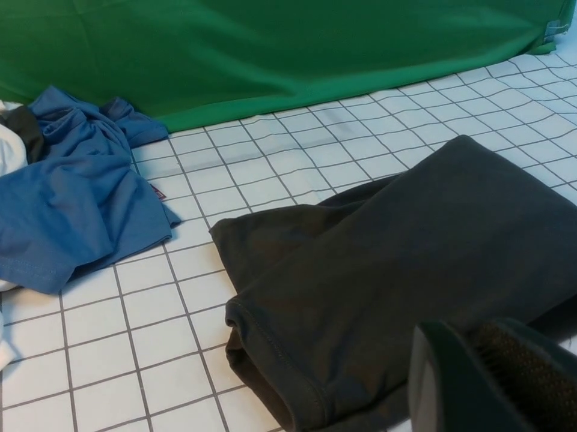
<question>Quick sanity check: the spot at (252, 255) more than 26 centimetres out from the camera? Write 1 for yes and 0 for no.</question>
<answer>1</answer>
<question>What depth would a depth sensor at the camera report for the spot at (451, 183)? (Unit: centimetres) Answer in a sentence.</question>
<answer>The scene depth at the spot at (451, 183) is 50.0 centimetres.</answer>
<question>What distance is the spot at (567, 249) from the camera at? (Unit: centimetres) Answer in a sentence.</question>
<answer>The estimated depth of the spot at (567, 249) from the camera is 42.9 centimetres.</answer>
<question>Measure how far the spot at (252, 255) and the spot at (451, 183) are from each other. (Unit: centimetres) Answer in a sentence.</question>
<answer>The real-world distance between the spot at (252, 255) and the spot at (451, 183) is approximately 19.1 centimetres.</answer>
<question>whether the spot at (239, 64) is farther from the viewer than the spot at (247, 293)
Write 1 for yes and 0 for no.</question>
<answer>1</answer>
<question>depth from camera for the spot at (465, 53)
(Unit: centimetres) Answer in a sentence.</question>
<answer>The spot at (465, 53) is at a depth of 80.0 centimetres.</answer>
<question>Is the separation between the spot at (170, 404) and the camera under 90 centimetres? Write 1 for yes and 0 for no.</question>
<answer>1</answer>
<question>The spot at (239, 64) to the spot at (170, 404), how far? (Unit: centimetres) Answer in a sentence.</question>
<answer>Taking depth into account, the spot at (239, 64) and the spot at (170, 404) are 44.1 centimetres apart.</answer>
